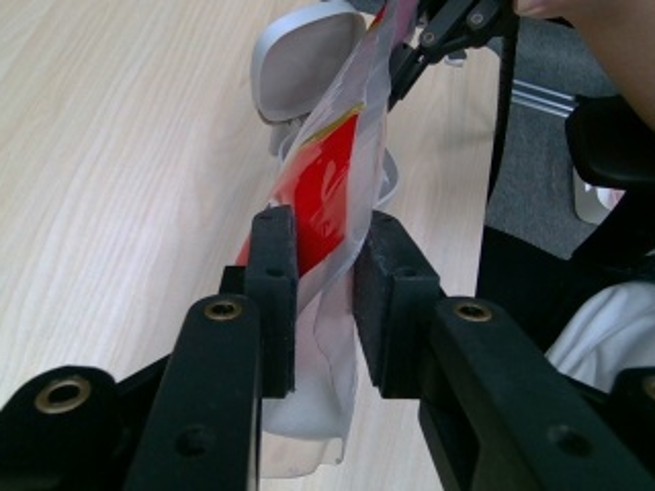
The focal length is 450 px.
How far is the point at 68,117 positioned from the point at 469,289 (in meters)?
0.397

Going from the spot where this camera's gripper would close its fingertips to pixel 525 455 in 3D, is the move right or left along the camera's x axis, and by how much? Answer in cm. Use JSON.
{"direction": "right", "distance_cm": 2.1}

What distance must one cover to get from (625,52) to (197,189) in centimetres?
36.4

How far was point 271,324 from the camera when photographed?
3.31 inches

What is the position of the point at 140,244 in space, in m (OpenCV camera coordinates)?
(-0.158, -0.001, 0.363)

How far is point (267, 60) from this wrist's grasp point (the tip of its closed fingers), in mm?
174

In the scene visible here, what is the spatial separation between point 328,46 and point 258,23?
24.7 cm

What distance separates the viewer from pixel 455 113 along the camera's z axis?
0.466 m

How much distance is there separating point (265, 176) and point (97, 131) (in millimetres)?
162

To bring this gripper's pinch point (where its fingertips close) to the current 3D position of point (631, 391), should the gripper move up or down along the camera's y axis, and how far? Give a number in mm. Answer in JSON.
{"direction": "down", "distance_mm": 18}

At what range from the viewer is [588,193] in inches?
45.24

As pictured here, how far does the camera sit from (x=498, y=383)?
2.44 inches

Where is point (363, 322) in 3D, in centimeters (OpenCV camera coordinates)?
(0.8, 1.7, 9.9)

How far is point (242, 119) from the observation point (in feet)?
1.393

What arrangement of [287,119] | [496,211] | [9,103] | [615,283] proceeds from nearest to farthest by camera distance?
[287,119]
[9,103]
[615,283]
[496,211]

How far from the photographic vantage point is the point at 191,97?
42.5 centimetres

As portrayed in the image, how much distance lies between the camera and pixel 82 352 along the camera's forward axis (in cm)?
32.5

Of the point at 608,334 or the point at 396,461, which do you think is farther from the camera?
the point at 608,334

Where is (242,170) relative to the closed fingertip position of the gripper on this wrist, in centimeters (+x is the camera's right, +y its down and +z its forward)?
(-7.9, -7.1, 29.2)

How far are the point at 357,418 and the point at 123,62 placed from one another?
15.65 inches

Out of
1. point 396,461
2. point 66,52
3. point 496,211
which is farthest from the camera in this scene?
point 496,211

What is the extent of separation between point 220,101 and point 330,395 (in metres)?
0.377

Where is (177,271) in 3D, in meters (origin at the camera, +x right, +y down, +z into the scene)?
(-0.125, 0.021, 0.360)

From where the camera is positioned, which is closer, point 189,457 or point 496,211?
point 189,457

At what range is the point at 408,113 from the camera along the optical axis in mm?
457

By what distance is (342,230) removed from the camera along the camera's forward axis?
10.2 cm

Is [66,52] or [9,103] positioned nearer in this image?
[9,103]
